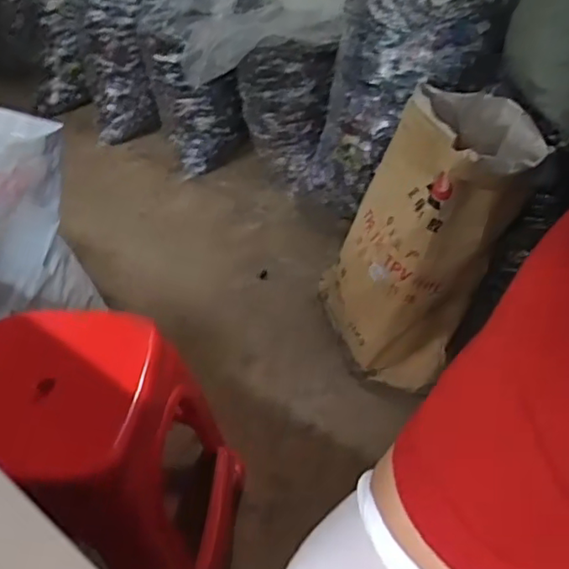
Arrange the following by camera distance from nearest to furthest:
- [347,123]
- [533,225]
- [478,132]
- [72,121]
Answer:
1. [478,132]
2. [533,225]
3. [347,123]
4. [72,121]

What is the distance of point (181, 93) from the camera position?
185.4 centimetres

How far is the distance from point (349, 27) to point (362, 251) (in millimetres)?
587

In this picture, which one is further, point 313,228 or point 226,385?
point 313,228

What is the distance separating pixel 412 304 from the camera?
47.85 inches

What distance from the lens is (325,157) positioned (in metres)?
1.601

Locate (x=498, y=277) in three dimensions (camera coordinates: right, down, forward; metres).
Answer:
(0.490, -0.016, 1.412)

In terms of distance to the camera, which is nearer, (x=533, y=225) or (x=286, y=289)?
(x=533, y=225)

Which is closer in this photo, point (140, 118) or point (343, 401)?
point (343, 401)

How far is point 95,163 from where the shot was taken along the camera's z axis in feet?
6.136

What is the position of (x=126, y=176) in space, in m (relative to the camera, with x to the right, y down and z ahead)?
(-0.489, -0.333, 1.878)

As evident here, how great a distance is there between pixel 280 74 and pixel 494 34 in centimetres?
55.5

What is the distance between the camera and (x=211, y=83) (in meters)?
1.804

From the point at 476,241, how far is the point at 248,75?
0.848 metres

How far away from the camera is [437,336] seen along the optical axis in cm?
126.7

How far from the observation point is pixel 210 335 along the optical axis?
4.584ft

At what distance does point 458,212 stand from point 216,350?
613 millimetres

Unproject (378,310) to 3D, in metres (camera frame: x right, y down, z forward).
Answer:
(0.187, 0.053, 1.234)

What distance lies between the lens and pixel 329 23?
166.7 cm

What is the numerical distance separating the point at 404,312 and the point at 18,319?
71.4 cm

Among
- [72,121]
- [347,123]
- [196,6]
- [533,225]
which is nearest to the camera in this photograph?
[533,225]

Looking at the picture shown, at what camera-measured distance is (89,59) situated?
218.7 centimetres

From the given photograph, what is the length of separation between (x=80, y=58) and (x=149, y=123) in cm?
44.7
